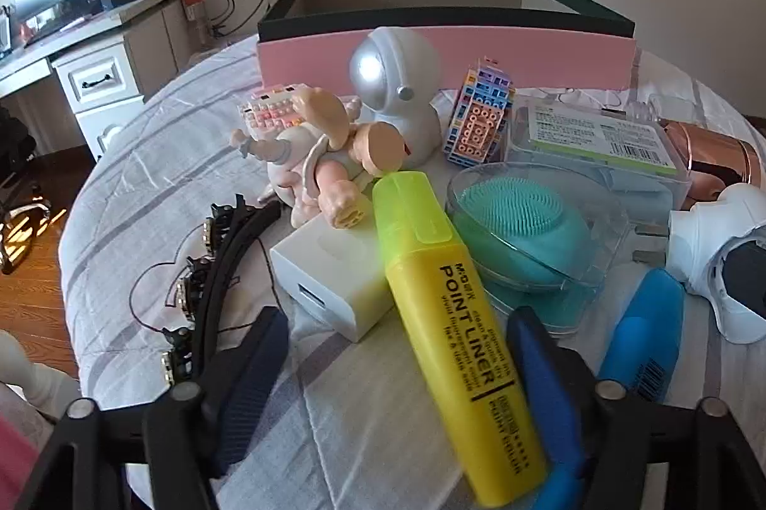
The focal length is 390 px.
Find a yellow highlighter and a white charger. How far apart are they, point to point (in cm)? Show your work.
Yellow highlighter: at (454, 331), depth ≈ 9.6 cm
White charger: at (333, 274), depth ≈ 11.6 cm
Gap across the image ≈ 3.6 cm
Depth gap = 11.6 − 9.6 = 2.0 cm
Total distance = √(gap across the image² + depth gap²) = √(3.6² + 2.0²) = 4.1 cm
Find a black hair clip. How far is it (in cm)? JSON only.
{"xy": [219, 268], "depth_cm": 13.3}
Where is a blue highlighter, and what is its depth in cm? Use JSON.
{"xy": [637, 337], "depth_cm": 9.6}
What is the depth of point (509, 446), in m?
0.081
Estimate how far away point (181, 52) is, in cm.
110.8
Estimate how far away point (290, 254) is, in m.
0.122
